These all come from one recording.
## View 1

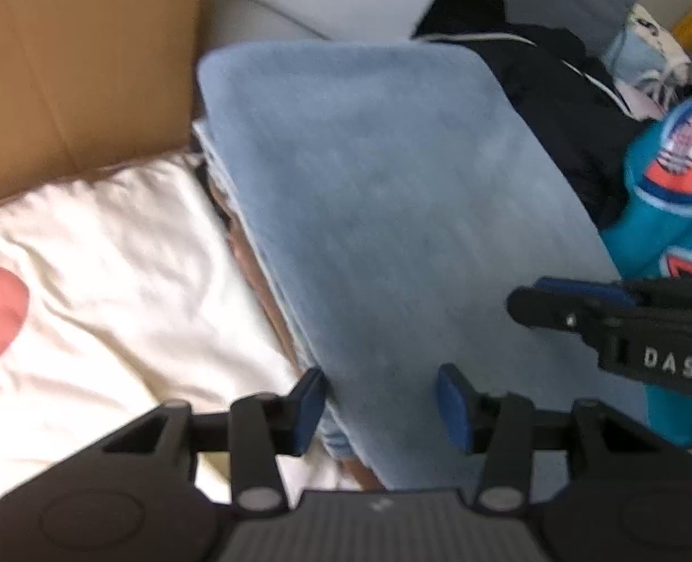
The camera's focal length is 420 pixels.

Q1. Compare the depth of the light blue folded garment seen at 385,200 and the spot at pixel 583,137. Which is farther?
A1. It's the spot at pixel 583,137.

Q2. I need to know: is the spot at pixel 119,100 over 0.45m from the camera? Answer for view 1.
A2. no

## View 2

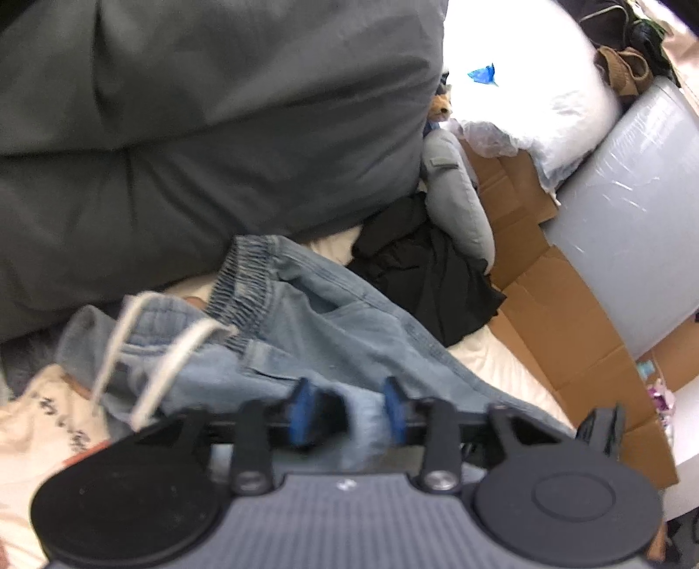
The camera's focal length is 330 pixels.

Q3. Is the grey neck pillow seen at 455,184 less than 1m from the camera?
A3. yes

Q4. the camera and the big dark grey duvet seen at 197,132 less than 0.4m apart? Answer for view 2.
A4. yes

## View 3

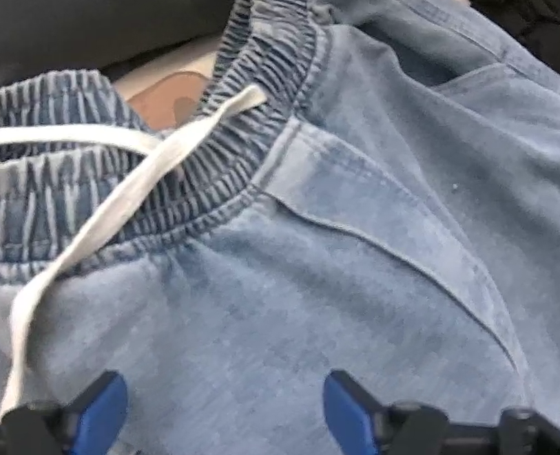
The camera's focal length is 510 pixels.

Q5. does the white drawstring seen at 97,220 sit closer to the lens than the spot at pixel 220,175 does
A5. yes

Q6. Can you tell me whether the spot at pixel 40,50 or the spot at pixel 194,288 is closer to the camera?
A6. Should be the spot at pixel 194,288.

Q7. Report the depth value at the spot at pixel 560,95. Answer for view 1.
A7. 0.416m, roughly.

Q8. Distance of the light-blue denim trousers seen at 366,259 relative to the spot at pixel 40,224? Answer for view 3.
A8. About 0.129m, straight-line.

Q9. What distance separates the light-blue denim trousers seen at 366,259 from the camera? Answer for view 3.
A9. Maybe 0.211m.

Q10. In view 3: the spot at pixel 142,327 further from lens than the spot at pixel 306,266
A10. no

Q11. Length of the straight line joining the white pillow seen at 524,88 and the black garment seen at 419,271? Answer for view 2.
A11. Looks like 0.514m.

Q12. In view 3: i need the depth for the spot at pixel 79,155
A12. Depth: 0.167m.

